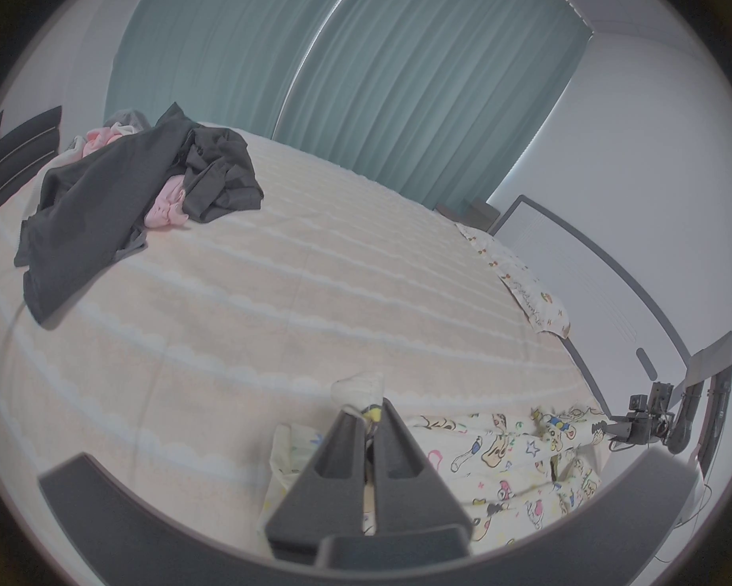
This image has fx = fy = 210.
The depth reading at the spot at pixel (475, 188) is 146.0cm.
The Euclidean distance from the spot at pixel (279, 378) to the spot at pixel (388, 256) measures 33.6cm.
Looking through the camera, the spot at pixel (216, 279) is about 20.2cm away.
